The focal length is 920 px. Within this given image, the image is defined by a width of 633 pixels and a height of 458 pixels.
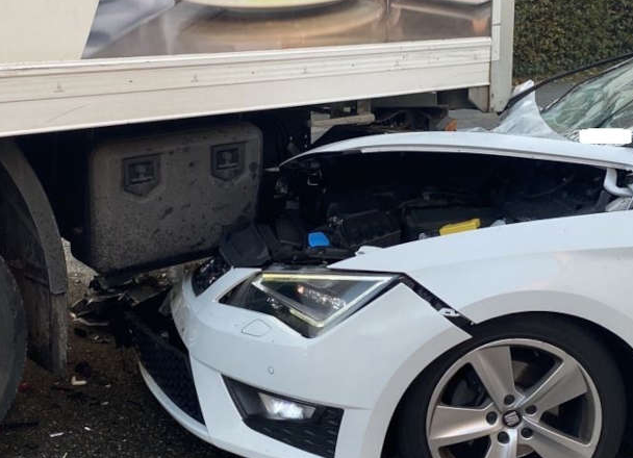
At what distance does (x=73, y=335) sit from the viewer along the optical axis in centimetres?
500

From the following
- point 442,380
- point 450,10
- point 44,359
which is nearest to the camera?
point 442,380

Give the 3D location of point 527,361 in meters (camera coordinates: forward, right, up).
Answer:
(3.16, 0.73, -0.46)

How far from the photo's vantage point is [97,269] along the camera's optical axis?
408cm

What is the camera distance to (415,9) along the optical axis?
15.1ft

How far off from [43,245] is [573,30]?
41.7ft

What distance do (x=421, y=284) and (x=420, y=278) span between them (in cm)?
2

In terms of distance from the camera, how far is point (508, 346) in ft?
10.1

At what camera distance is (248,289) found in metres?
3.46

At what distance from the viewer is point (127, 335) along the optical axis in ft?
14.4

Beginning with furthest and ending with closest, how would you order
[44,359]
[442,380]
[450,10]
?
[450,10] > [44,359] > [442,380]

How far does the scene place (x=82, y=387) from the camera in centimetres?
442

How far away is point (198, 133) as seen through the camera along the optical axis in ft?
13.6

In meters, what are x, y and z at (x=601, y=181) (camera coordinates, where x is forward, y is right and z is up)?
(3.53, 1.10, 0.18)

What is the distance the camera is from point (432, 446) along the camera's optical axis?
313 centimetres

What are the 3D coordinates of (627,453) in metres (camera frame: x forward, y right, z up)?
(3.71, 1.27, -0.92)

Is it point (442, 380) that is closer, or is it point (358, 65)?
point (442, 380)

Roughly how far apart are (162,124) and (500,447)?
200 cm

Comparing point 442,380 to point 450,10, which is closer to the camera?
point 442,380

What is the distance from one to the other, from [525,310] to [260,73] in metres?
1.66

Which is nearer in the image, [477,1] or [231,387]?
[231,387]

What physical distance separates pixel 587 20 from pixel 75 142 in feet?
41.3

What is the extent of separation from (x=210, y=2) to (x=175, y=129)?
0.60 metres
